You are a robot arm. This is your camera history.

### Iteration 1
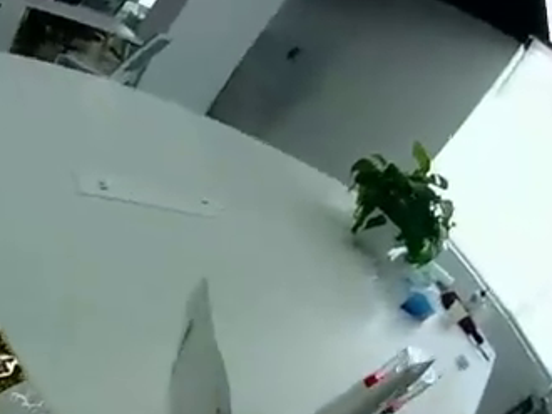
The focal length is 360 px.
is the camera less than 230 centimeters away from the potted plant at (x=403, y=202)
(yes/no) yes
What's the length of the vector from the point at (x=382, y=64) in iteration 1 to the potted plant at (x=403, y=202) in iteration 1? 230 centimeters

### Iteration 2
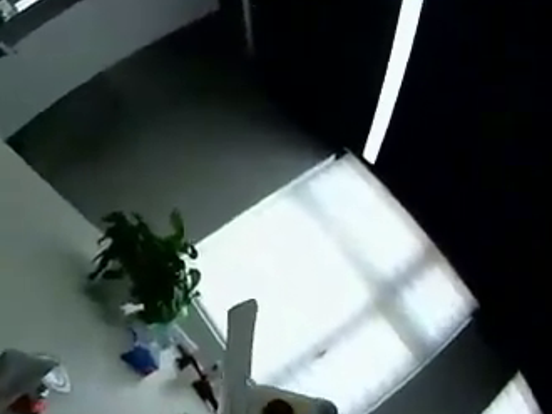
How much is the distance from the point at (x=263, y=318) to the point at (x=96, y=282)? 164 centimeters
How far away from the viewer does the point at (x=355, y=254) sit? 269 centimeters

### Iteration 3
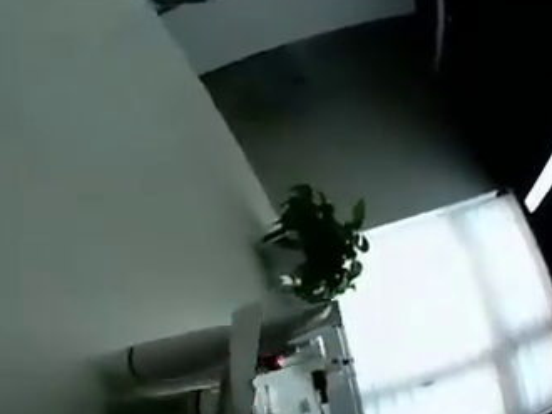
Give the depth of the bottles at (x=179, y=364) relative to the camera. 22 centimeters
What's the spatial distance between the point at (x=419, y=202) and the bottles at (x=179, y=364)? 278 centimeters
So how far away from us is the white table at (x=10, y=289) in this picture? 17 centimeters

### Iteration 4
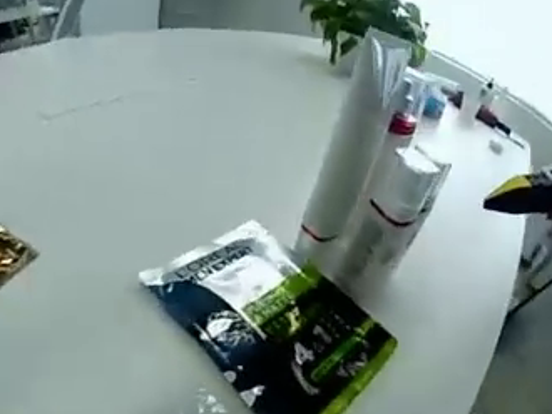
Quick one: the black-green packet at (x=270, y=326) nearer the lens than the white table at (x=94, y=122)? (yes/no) yes
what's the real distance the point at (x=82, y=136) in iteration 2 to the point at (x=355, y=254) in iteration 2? 277 centimeters
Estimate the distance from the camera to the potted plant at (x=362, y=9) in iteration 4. 88 centimeters
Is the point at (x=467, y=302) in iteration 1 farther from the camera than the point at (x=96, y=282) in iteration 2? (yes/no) yes
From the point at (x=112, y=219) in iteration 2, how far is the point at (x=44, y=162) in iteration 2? 268 centimeters
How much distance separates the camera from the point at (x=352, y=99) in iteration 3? 332 centimeters
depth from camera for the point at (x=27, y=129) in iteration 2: 315 centimeters
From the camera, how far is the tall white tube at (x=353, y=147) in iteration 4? 23 centimeters
